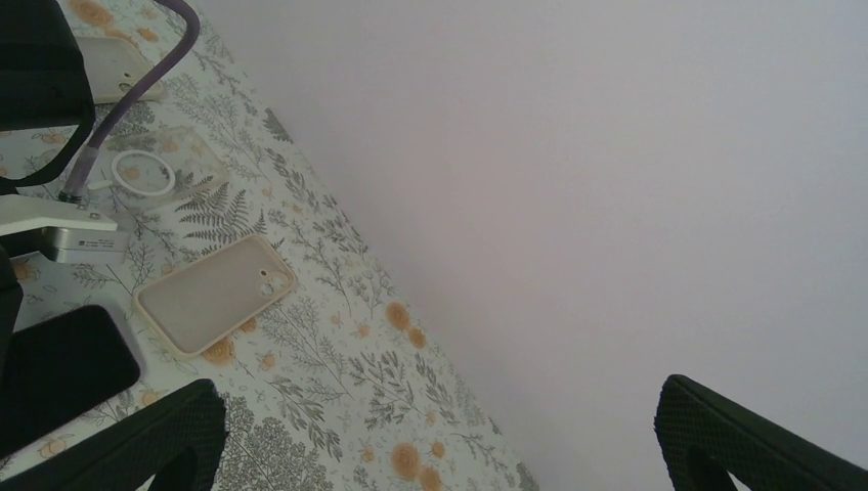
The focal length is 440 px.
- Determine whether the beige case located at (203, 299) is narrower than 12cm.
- Yes
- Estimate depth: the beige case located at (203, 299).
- I'd say 41.7cm.
